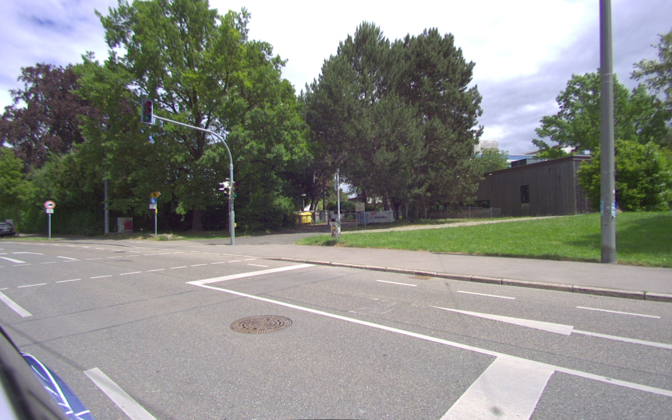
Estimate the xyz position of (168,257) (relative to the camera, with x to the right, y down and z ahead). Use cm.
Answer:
(-657, 193, 1417)

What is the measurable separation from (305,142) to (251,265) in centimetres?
1525

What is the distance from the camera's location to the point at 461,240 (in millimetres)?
14985

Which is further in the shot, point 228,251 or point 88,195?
point 88,195

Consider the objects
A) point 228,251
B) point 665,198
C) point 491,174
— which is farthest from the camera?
point 491,174

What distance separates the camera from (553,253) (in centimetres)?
1017

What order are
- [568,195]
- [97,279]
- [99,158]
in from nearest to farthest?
[97,279], [99,158], [568,195]

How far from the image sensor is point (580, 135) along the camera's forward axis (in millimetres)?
45221

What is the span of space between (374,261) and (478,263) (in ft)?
10.0

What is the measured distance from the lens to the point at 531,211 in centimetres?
3143

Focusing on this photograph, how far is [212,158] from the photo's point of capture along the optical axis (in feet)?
78.8

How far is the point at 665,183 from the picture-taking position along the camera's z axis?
20048 millimetres

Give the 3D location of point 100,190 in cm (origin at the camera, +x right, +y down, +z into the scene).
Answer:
(-1955, -152, 2967)

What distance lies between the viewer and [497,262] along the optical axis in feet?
32.7

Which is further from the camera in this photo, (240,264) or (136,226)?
(136,226)

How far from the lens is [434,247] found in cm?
1276

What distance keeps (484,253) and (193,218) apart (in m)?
29.3

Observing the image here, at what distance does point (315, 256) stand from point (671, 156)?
77.6ft

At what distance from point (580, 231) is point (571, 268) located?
7138 millimetres

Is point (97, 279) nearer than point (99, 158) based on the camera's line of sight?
Yes

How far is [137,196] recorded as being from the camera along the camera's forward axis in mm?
28528

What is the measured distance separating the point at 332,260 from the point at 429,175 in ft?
54.9

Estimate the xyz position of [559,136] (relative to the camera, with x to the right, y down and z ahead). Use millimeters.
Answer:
(28212, -8655, 42983)
